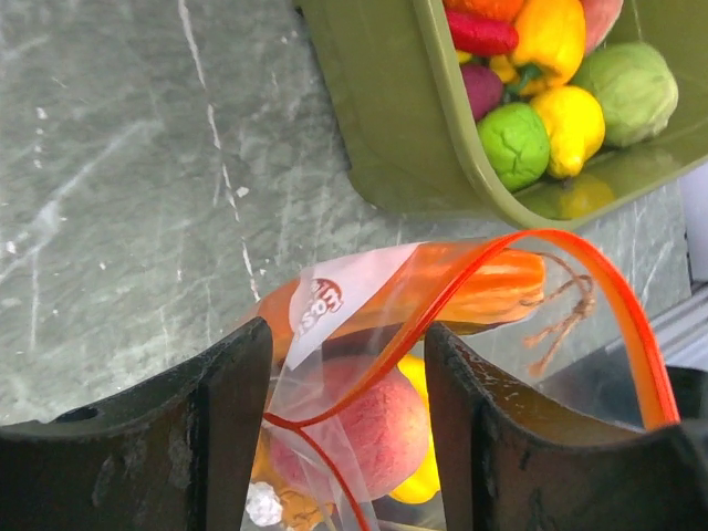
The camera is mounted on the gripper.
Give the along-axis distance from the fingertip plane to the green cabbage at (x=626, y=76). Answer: 31.6 centimeters
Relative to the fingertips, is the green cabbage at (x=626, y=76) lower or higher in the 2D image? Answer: higher
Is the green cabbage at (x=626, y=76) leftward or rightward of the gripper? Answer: right
